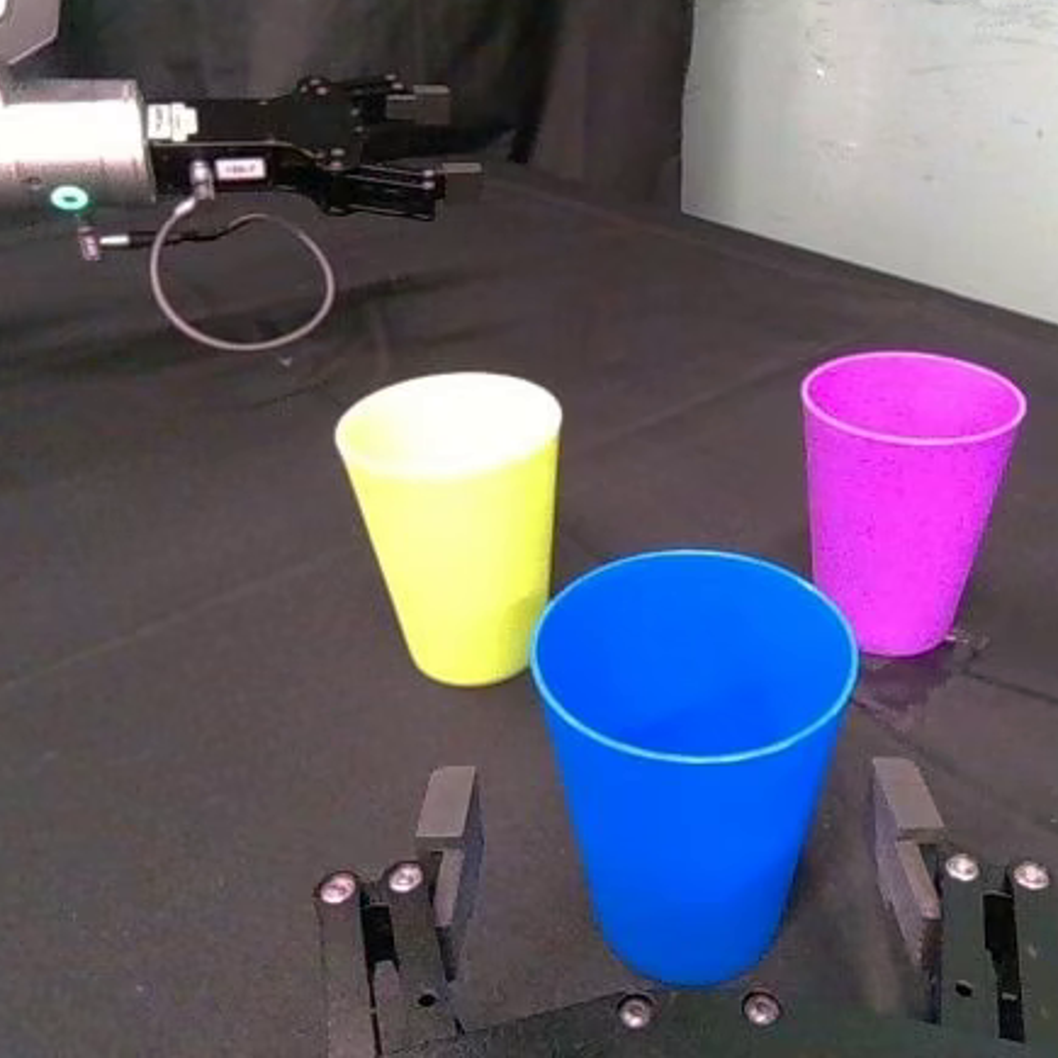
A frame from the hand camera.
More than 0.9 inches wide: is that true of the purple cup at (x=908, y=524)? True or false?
true
